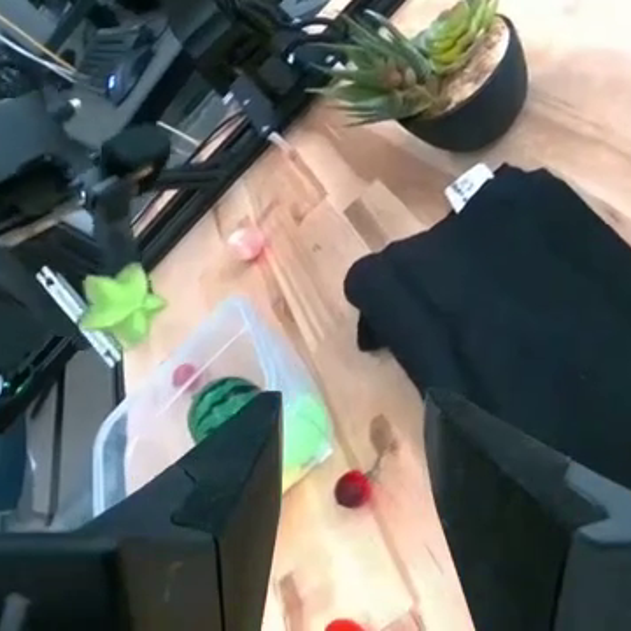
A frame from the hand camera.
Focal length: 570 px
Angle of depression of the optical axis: 37 degrees
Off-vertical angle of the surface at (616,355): 86 degrees
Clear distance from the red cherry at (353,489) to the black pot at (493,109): 24 centimeters
